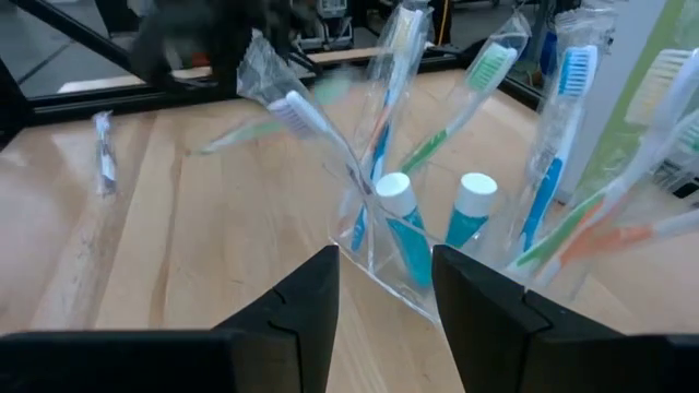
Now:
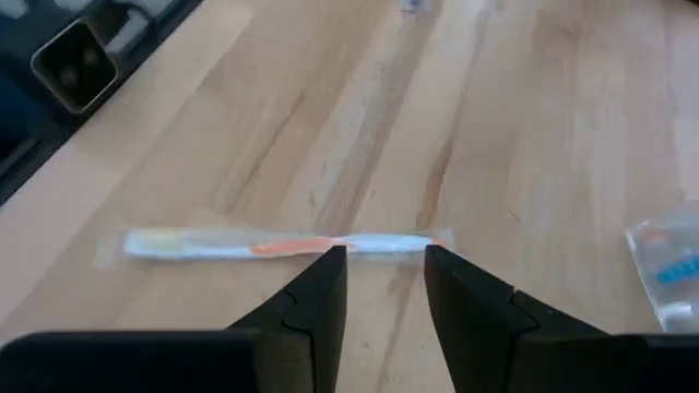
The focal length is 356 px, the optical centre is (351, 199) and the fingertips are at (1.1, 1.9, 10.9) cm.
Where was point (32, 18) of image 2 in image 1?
out of view
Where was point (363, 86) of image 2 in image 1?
[72, 267]
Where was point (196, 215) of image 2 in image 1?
out of view
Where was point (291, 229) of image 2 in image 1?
out of view
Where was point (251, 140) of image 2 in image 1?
out of view
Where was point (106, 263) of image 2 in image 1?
out of view
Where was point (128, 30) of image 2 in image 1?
out of view
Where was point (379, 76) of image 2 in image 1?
[88, 252]
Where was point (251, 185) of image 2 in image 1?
out of view
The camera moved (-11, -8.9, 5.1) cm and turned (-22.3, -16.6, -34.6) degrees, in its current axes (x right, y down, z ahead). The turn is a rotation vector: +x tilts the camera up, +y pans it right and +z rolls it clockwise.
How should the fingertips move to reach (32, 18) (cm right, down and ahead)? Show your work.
Match in image 1: out of view, so can't triangulate
Estimated depth ~ 18.8 cm
Right of the camera ~ -17.0 cm
Down from the camera ~ -9.7 cm
From the fingertips = (right, down, depth) - fingertips = (-17.0, -9.7, 18.8) - (1.1, 1.9, 10.9) = (-18.1, -11.6, 7.9) cm
If I closed now, would that point be between the fingertips? no
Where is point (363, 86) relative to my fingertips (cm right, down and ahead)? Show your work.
Match in image 1: (72, 267)
Lens distortion: small
Without the rotation = (72, 267) rotated by (22.3, 16.6, 34.6) degrees = (241, 5)
Disparity in x = 241 - 363 = -122 px
Pixels from centre = 241 - 351 = -110 px
Depth = (focal length * move right - pixels from centre * move ahead) / disparity = (356 * (-11) - (-110) * 5.1) / (-122) = (-3916 - (-561)) / (-122) = -3355 / (-122) = 27.5 cm
Right of the camera = (x - centre x) * depth / focal length = (363 - 351) * 27.5 / 356 = 0.9 cm
Down from the camera = (y - centre y) * depth / focal length = (86 - 199) * 27.5 / 356 = -8.7 cm
From the fingertips = (right, down, depth) - fingertips = (0.9, -8.7, 27.5) - (1.1, 1.9, 10.9) = (-0.2, -10.6, 16.6) cm
If I closed now, would that point be between the fingertips? no
